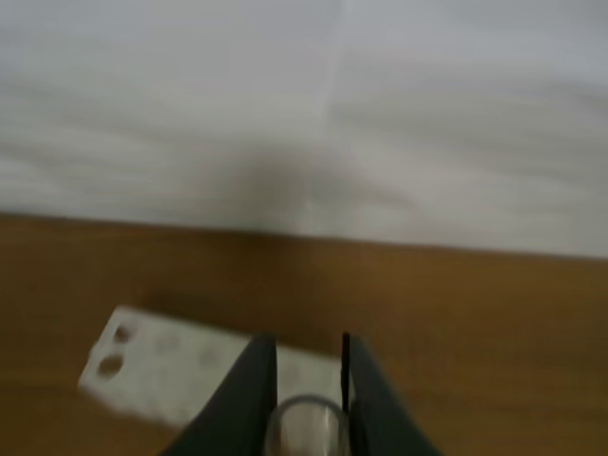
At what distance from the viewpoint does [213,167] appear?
38.1 cm

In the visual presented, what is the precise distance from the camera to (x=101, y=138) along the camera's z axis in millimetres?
355

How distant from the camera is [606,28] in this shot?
27.2 cm

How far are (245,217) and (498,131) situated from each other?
251 millimetres

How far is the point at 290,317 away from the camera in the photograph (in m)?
0.41

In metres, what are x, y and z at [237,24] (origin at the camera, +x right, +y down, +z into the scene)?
(-0.044, -0.135, 0.276)

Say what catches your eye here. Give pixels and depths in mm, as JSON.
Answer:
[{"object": "rack", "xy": [158, 367], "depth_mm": 279}]

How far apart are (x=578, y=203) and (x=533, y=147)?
0.11 meters

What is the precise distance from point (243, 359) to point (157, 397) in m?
0.23

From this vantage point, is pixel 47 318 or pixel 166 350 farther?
pixel 47 318

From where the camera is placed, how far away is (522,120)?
0.33m

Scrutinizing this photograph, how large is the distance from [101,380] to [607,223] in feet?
1.64

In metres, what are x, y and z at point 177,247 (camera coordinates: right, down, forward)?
(-0.132, 0.021, 0.436)

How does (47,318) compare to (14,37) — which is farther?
(47,318)

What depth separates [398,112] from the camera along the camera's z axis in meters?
0.33

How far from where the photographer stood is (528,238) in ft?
1.51

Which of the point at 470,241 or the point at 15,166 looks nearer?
the point at 15,166

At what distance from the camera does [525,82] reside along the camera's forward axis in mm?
306
